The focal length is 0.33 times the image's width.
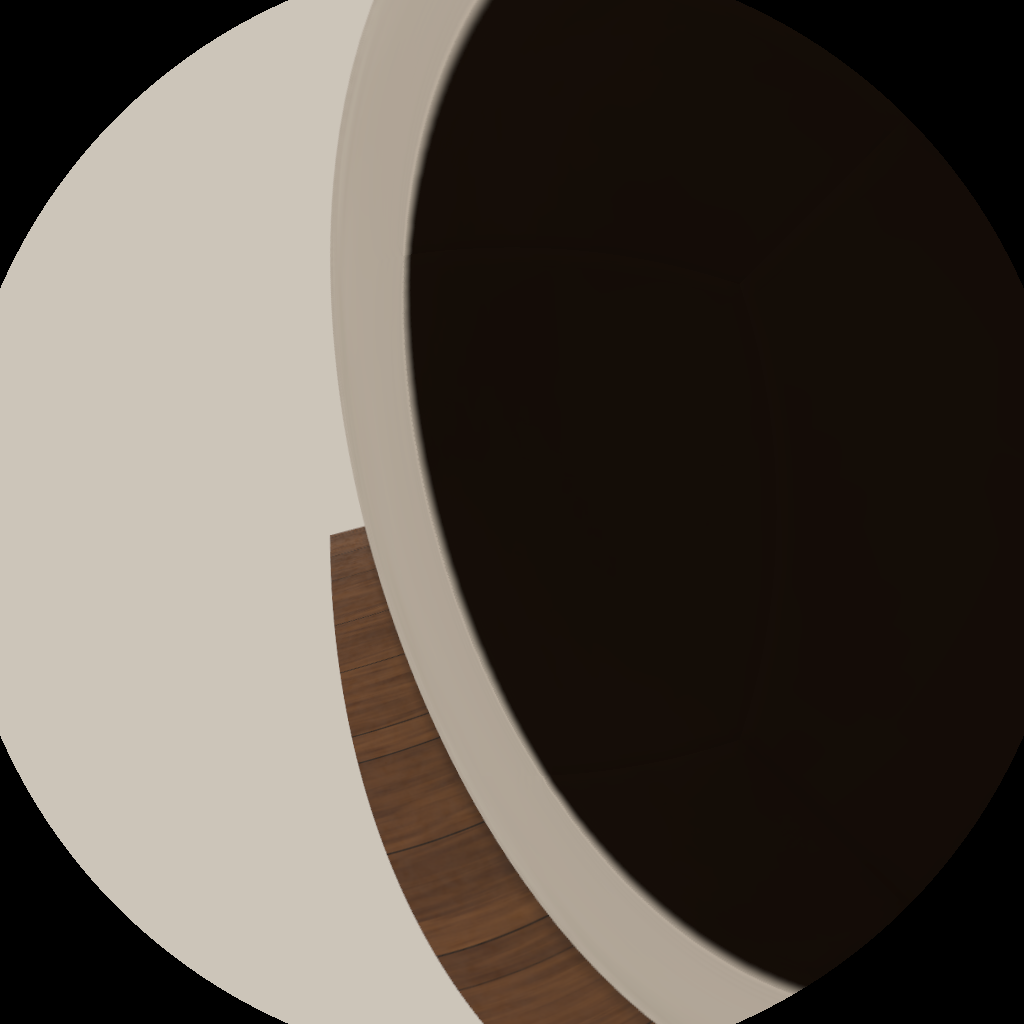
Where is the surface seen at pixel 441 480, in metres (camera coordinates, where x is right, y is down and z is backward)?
(-0.070, -0.031, -0.326)

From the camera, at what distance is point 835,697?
0.05m

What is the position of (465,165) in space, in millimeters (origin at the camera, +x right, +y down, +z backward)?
(-30, -225, -134)

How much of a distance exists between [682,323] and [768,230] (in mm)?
37

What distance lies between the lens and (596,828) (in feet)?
0.67

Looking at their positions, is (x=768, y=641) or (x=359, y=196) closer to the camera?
(x=359, y=196)

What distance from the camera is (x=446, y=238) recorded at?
7.29 inches

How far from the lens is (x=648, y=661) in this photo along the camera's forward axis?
0.12 meters

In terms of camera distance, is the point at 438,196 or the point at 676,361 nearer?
the point at 676,361

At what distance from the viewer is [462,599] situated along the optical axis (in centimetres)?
37.5

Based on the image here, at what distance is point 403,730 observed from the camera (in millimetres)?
1001

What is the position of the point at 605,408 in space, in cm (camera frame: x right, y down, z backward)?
(3.3, -3.6, -11.1)

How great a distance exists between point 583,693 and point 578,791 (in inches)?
5.71

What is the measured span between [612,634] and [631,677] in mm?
22

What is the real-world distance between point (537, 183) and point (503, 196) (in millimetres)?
32

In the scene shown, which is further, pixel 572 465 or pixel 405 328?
pixel 405 328

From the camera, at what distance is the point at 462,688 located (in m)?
0.03

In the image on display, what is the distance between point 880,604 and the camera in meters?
0.04

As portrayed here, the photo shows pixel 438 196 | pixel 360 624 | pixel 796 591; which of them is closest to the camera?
pixel 796 591

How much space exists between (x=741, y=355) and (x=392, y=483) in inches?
3.22

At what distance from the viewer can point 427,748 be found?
93.6cm

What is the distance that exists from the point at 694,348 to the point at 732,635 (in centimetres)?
8.3

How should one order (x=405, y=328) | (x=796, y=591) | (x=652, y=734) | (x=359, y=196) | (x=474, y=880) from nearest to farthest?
(x=359, y=196) < (x=796, y=591) < (x=652, y=734) < (x=405, y=328) < (x=474, y=880)
